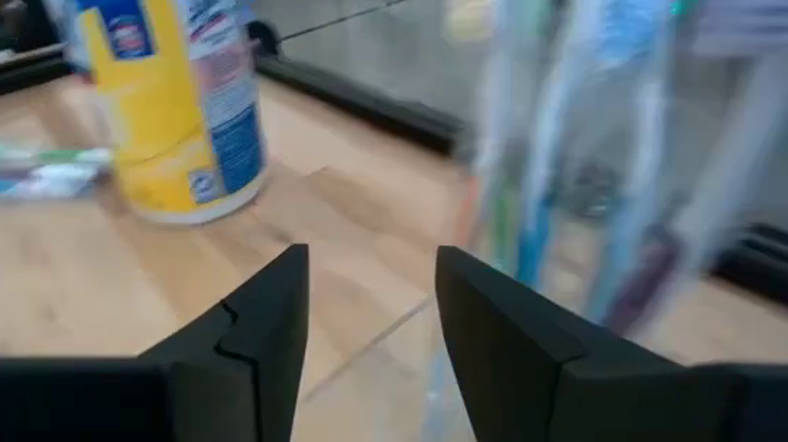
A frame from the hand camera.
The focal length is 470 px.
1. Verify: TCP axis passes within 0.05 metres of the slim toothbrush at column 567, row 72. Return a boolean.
False
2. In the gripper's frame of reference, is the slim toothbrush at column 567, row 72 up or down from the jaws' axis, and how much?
Up by 4.1 centimetres.
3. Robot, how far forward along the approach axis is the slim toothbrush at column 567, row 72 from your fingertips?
2.4 centimetres.
